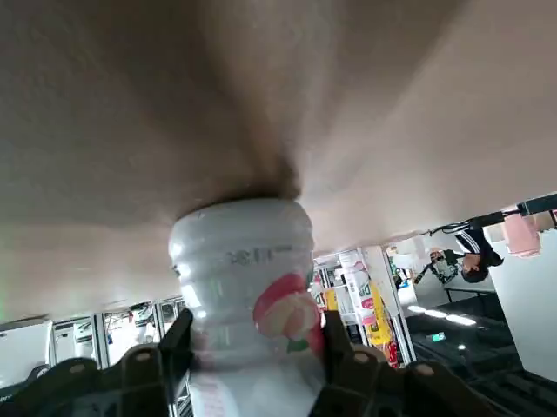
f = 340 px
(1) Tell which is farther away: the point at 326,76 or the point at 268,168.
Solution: the point at 268,168
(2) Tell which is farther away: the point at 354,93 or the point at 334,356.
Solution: the point at 334,356
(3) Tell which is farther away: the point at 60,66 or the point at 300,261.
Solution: the point at 300,261
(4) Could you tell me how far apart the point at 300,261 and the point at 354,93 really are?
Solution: approx. 6.8 cm
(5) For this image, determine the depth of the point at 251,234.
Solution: approx. 11.5 cm
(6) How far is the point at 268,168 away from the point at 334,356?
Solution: approx. 6.5 cm
